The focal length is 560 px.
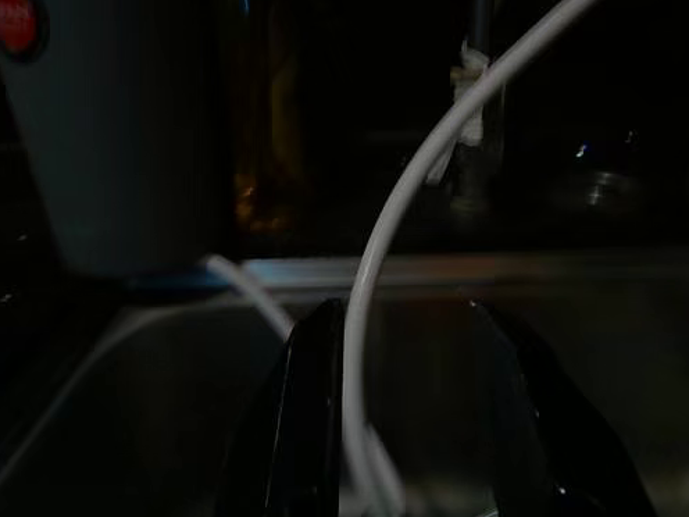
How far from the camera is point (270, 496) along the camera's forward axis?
2.63 inches

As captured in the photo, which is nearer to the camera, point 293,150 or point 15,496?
point 15,496

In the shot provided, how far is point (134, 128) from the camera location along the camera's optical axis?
34.4 centimetres

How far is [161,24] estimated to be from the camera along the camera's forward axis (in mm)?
328

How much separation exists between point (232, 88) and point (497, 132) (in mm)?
194

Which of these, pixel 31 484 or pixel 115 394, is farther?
pixel 115 394

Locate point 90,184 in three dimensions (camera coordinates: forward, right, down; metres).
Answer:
(0.357, -0.161, -0.048)

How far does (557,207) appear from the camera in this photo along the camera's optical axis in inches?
17.59

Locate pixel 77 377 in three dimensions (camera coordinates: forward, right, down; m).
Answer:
(0.338, -0.158, 0.070)

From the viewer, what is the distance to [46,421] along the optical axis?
304mm

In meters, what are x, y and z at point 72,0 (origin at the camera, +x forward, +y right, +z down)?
(0.302, -0.149, -0.141)

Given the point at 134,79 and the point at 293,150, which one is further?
the point at 293,150

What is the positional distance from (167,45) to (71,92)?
0.205 feet

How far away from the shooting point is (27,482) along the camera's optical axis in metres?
0.284

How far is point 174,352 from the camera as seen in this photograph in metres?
0.397

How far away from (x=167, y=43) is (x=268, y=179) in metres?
0.129

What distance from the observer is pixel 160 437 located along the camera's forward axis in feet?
1.313

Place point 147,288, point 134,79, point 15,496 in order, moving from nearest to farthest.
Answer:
point 15,496 < point 134,79 < point 147,288

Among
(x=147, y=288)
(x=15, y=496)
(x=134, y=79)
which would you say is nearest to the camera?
(x=15, y=496)

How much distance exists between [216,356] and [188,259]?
73 mm

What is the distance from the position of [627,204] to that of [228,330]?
32.8cm

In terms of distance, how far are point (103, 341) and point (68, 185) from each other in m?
0.103

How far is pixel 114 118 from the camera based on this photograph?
338mm
